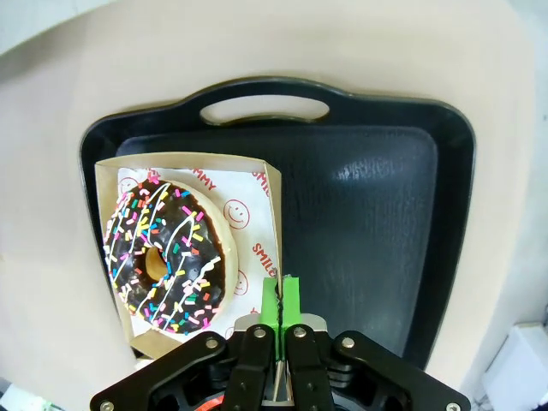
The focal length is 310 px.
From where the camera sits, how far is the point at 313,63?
19.4 centimetres

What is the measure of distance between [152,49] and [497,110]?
0.269m

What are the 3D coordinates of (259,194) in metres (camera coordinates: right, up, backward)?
(-0.008, 0.009, -0.154)

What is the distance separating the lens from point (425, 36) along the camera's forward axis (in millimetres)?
178

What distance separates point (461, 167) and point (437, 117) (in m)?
0.039

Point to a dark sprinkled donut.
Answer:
(167, 258)

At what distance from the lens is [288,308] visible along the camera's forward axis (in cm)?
12.1

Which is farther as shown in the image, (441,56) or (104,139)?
(104,139)

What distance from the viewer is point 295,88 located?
0.170 meters

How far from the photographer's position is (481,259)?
234 millimetres

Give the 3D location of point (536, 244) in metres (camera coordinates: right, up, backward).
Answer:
(1.268, -0.154, -1.115)

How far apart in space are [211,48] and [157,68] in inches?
1.74

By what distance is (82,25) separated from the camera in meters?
0.192

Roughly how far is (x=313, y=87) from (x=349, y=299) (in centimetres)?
17.2

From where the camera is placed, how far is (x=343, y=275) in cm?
24.3

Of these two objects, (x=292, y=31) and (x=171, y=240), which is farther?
(x=292, y=31)

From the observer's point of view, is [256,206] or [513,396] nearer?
[256,206]

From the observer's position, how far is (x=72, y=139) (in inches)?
8.98
